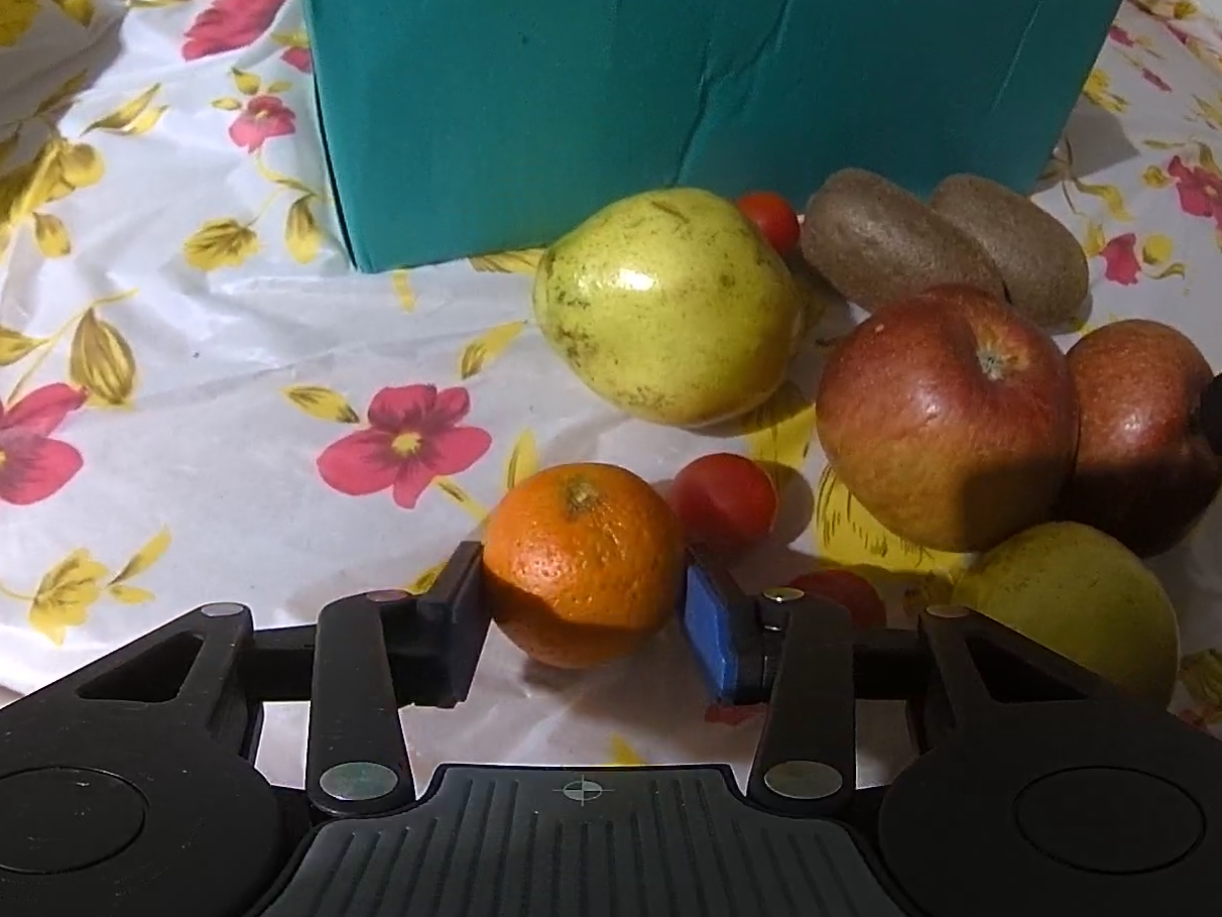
Q1. The mandarin less wide than 0.02 metres? Write 1 for yes and 0 for no.
A1. 0

Q2. Camera distance of the cherry tomato, in metres? A rough figure will do. Number only.
A2. 0.17

Q3. The mandarin vs the flowered tablecloth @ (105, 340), which is nearer the lens?
A3. mandarin

Q4. What's the straight distance from the cherry tomato @ (725, 501) over to the flowered tablecloth, in metres? A rough figure will do. Number only.
A4. 0.19

